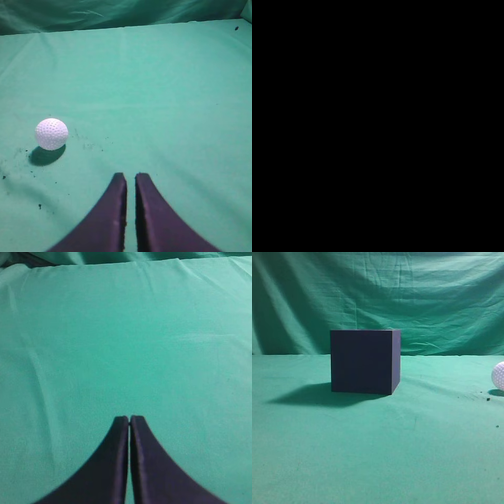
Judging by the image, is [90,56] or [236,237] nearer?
[236,237]

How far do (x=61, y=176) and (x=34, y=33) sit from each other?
1.701 feet

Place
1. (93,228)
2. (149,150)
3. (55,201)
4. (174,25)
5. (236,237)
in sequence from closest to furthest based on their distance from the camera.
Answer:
(93,228)
(236,237)
(55,201)
(149,150)
(174,25)

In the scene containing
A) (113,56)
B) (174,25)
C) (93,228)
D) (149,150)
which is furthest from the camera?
(174,25)

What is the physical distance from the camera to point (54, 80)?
1.559 ft

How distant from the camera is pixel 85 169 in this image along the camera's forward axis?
303 mm

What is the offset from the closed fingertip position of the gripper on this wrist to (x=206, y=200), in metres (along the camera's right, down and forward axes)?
(0.078, 0.052, 0.134)

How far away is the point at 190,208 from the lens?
0.25 m

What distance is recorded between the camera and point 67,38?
0.64 meters

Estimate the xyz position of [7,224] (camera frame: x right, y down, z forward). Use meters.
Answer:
(-0.116, 0.096, 0.260)

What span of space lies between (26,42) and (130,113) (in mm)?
410

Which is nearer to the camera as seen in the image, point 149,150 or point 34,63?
point 149,150

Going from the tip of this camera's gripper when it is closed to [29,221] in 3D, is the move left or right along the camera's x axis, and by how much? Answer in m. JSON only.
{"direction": "left", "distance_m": 0.096}

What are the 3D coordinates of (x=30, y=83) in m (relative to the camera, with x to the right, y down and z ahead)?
(-0.175, -0.079, 0.477)

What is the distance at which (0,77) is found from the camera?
50.7 cm

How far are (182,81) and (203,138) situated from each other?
14.2 centimetres

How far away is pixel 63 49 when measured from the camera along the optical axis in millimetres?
583

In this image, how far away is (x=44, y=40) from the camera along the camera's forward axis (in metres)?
0.64

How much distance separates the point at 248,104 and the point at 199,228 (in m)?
0.21

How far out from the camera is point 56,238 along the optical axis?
0.24 meters

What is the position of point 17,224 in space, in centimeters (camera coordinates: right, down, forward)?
(-10.5, 9.6, 25.9)

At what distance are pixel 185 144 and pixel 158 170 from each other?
0.05m

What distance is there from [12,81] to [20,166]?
23.4cm

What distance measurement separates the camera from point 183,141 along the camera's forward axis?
0.32 meters

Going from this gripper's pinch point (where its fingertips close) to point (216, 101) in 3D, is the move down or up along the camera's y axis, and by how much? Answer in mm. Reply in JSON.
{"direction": "up", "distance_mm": 58}

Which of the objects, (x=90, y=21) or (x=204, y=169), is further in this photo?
(x=90, y=21)

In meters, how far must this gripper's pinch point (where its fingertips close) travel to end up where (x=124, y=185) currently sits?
0.02
